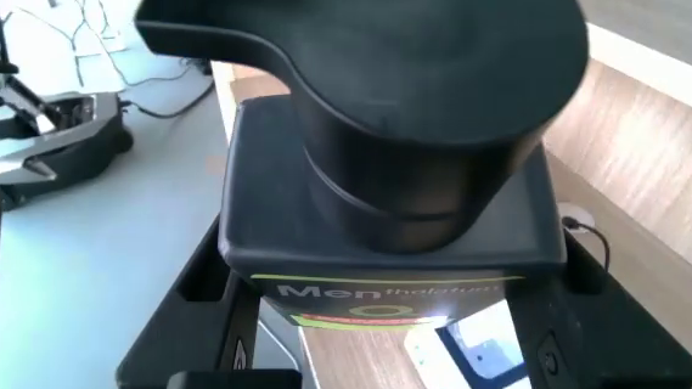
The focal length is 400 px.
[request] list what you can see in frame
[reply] A black pump-top bottle, black gripper fingers, a grey and black device, some cables, a white and blue item, and wood-look surfaces.
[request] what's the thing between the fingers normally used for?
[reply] Dispensing liquid, like soap or shampoo.
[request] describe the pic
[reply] A close-up from above of a black pump bottle with "Men" on its label between two black gripper fingers, with a pale blue-grey surface on the left and wood-look surfaces on the right.
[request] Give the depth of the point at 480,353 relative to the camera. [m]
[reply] 0.34 m.
